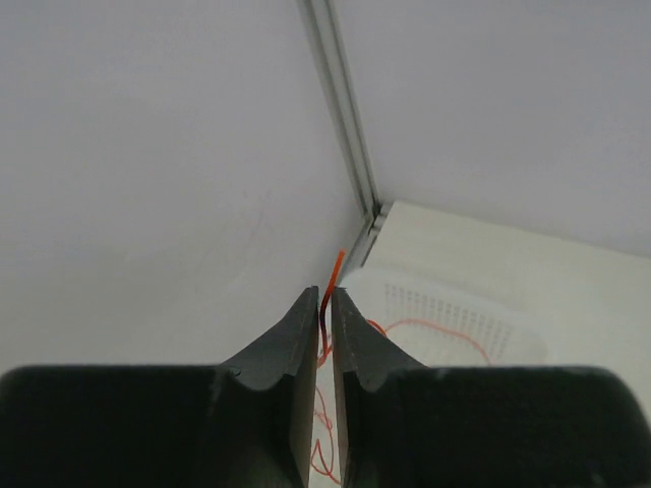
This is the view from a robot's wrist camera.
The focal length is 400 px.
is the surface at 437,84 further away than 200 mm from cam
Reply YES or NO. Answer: YES
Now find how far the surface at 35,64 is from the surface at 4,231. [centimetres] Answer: roughly 10.2 cm
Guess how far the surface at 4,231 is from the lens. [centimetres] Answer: roughly 24.2 cm
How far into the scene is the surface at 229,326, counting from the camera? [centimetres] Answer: roughly 47.5 cm
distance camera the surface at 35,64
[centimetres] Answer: roughly 23.2 cm
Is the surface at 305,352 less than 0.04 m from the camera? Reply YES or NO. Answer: NO
